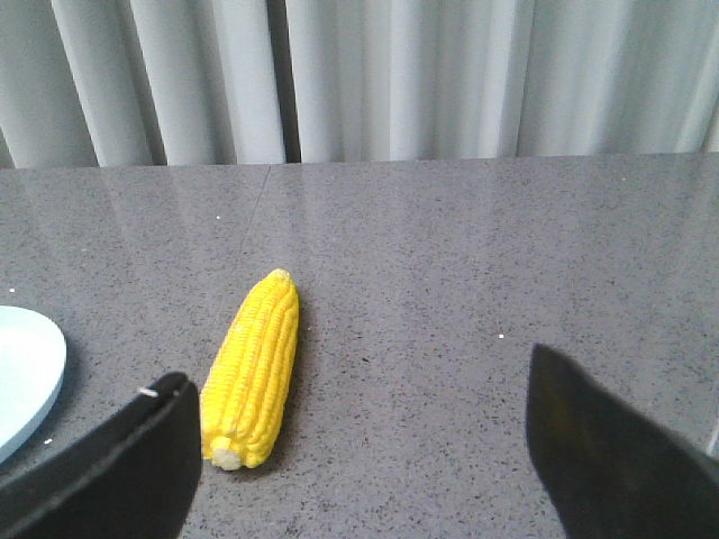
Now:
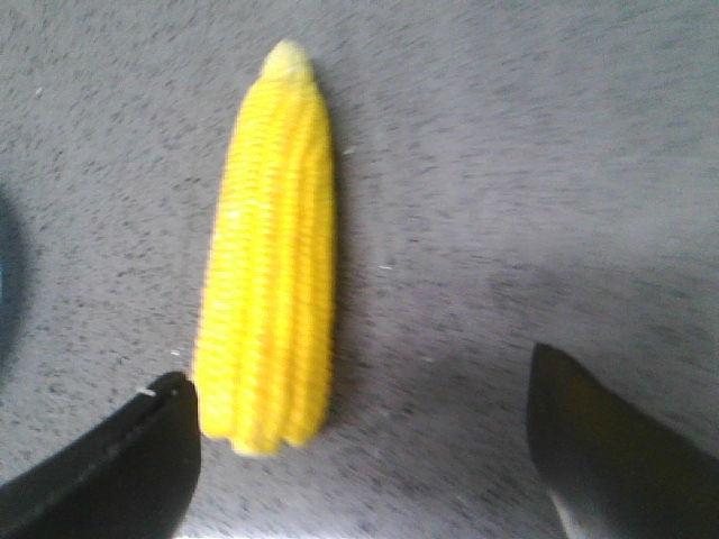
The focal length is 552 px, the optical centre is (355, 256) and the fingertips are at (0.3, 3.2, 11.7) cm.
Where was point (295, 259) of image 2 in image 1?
[271, 350]
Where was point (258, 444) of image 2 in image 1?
[233, 436]
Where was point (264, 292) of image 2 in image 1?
[250, 359]
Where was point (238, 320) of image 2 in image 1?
[232, 370]
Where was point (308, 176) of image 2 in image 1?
[285, 318]
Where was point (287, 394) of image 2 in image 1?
[256, 411]
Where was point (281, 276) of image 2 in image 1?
[261, 355]
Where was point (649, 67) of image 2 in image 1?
[486, 298]
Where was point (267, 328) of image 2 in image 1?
[250, 375]
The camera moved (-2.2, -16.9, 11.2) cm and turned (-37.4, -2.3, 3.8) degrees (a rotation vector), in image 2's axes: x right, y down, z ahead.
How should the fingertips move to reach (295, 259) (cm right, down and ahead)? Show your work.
In image 1: (271, 350)
Lens distortion: small
Corrected for the turn = (271, 350) rotated by (37.4, 2.3, -3.8) degrees = (280, -28)
Disparity in y = -28 - 259 = -287 px
Pixels from centre = -28 - 256 = -284 px
Depth = (focal length · move down - pixels from centre · move ahead) / disparity = (552 · (-16.9) - (-284) · 11.2) / (-287) = (-9328.8 - (-3180.8)) / (-287) = -6148 / (-287) = 21.4 cm
Right of the camera = (x - centre x) · depth / focal length = (295 - 355) · 21.4 / 552 = -2.3 cm
Down from the camera = (y - centre y) · depth / focal length = (259 - 256) · 21.4 / 552 = 0.1 cm
Offset = (right, down, depth) - fingertips = (-2.3, 0.1, 21.4) - (0.3, 3.2, 11.7) = (-2.6, -3.1, 9.7) cm
Between the fingers? no
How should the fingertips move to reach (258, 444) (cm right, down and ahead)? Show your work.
In image 1: (233, 436)
Lens distortion: small
Corrected for the turn = (233, 436) rotated by (37.4, 2.3, -3.8) degrees = (256, 70)
Disparity in y = 70 - 444 = -374 px
Pixels from centre = 70 - 256 = -186 px
Depth = (focal length · move down - pixels from centre · move ahead) / disparity = (552 · (-16.9) - (-186) · 11.2) / (-374) = (-9328.8 - (-2083.2)) / (-374) = -7245.6 / (-374) = 19.4 cm
Right of the camera = (x - centre x) · depth / focal length = (258 - 355) · 19.4 / 552 = -3.4 cm
Down from the camera = (y - centre y) · depth / focal length = (444 - 256) · 19.4 / 552 = 6.6 cm
Offset = (right, down, depth) - fingertips = (-3.4, 6.6, 19.4) - (0.3, 3.2, 11.7) = (-3.7, 3.4, 7.7) cm
Between the fingers? no
